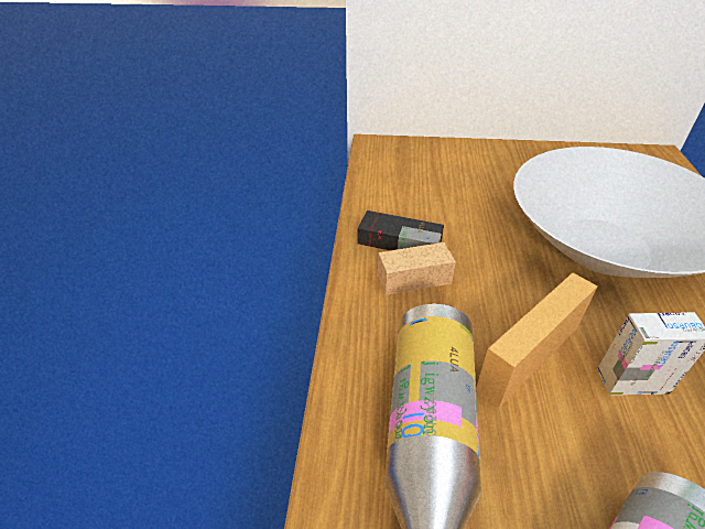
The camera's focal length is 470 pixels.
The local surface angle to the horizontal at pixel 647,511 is 43°.
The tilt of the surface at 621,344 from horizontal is 90°.
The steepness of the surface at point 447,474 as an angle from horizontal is 29°.
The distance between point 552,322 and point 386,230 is 22 centimetres.
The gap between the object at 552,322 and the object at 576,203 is 2 centimetres.
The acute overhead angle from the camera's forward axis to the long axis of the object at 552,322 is 48°.
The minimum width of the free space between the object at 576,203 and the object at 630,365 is 5 centimetres.
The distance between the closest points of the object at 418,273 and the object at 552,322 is 10 centimetres.
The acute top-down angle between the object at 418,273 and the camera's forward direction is 77°.
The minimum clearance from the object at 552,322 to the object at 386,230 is 14 centimetres.
